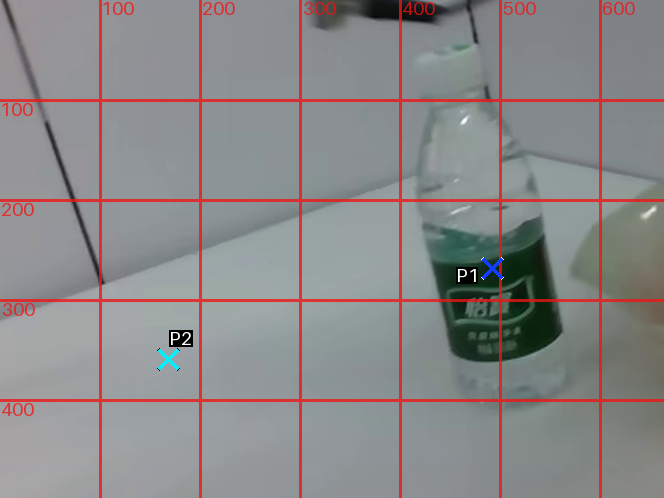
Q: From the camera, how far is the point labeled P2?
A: ~0.685m
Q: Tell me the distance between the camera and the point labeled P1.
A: ~0.472m
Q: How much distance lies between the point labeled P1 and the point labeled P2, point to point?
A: ~0.290m
